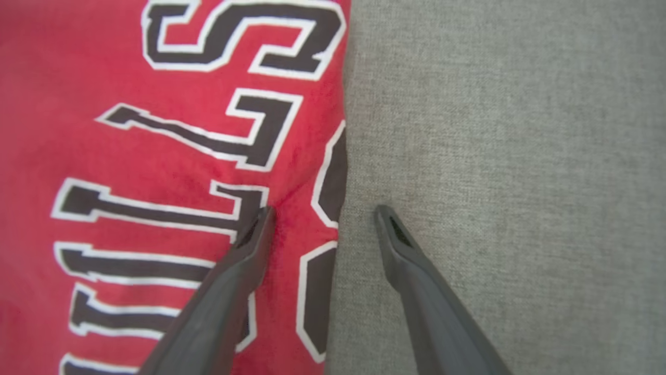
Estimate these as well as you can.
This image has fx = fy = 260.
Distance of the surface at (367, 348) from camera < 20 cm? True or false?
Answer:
True.
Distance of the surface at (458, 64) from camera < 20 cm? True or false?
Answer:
True.
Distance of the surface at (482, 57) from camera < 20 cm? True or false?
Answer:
True.
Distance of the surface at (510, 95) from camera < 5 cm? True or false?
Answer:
False.
